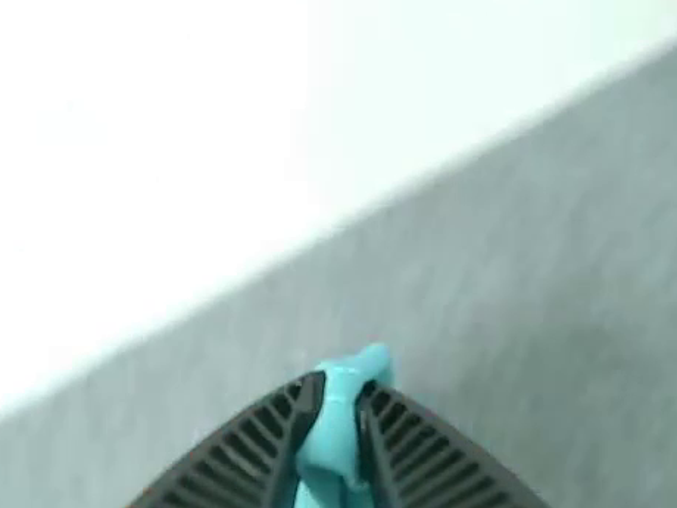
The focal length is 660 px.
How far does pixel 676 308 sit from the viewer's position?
406mm

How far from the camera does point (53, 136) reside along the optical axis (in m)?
0.411

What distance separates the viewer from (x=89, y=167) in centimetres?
43.1

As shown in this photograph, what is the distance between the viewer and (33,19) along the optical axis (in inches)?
14.35

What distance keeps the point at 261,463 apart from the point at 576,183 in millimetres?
432

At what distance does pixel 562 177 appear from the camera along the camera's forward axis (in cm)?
49.2

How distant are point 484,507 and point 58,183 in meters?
0.402

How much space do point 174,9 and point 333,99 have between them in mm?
117

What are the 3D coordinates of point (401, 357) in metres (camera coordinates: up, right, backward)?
(-0.071, 0.043, -0.450)

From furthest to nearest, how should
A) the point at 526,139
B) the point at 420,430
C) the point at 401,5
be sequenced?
the point at 526,139, the point at 401,5, the point at 420,430

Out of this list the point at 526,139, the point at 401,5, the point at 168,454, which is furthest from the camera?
the point at 526,139

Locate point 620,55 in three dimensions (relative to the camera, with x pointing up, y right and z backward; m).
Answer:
(0.154, 0.218, -0.509)

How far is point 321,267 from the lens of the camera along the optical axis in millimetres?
520

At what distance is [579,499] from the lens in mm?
360

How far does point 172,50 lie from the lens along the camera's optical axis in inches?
15.69

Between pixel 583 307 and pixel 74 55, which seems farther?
pixel 583 307

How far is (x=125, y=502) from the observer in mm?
457

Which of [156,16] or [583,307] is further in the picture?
[583,307]

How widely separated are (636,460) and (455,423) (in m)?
0.106

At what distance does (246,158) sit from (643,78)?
318 millimetres

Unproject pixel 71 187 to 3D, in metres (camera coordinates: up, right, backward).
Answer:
(0.042, -0.170, -0.438)
